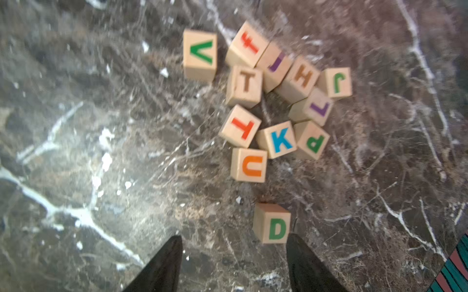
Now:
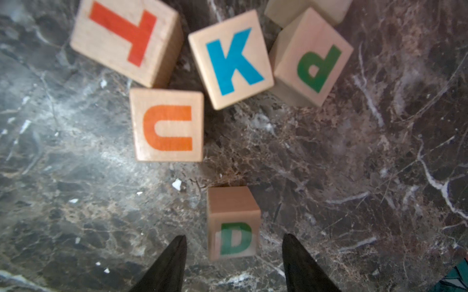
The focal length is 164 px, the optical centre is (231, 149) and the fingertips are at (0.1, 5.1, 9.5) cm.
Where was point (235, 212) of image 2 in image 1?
[277, 212]
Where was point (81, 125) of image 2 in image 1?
[197, 162]
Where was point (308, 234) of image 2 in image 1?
[315, 243]
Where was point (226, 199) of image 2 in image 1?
[270, 207]
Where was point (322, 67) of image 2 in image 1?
[317, 143]
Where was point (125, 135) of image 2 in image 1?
[217, 169]
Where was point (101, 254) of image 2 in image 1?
[187, 244]
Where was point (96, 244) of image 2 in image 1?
[186, 236]
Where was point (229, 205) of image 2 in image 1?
[273, 210]
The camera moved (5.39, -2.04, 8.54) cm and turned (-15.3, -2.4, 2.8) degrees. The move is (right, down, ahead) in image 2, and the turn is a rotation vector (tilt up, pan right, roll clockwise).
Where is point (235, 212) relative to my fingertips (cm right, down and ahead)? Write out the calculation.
In image 1: (277, 212)
Lens distortion: small
Corrected for the turn = (277, 212) rotated by (15.3, 2.4, -2.8) degrees = (283, 164)
Shift in x = 283 - 235 = 48 px
Pixels from centre = 283 - 231 = 52 px
Depth = (focal length × move right - pixels from centre × move ahead) / shift = (164 × 5.39 - 52 × 8.54) / 48 = (883.96 - 444.08) / 48 = 439.88 / 48 = 9.2 cm
Right of the camera ≈ 0.2 cm
Down from the camera ≈ 3.3 cm
Offset = (right, down, depth) - fingertips = (0.2, 3.3, 9.2) - (0.1, 5.1, 9.5) = (0.1, -1.8, -0.3) cm
Between the fingers? maybe
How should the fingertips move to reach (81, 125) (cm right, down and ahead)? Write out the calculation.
In image 1: (197, 162)
Lens distortion: small
Corrected for the turn = (197, 162) rotated by (15.3, 2.4, -2.8) degrees = (203, 119)
Shift in x = 203 - 81 = 122 px
Pixels from centre = 203 - 231 = -28 px
Depth = (focal length × move right - pixels from centre × move ahead) / shift = (164 × 5.39 - (-28) × 8.54) / 122 = (883.96 - (-239.12)) / 122 = 1123.08 / 122 = 9.2 cm
Right of the camera = (x - centre x) × depth / focal length = (81 - 231) × 9.2 / 164 = -8.4 cm
Down from the camera = (y - centre y) × depth / focal length = (125 - 149) × 9.2 / 164 = -1.3 cm
Offset = (right, down, depth) - fingertips = (-8.4, -1.3, 9.2) - (0.1, 5.1, 9.5) = (-8.5, -6.4, -0.3) cm
Between the fingers? no
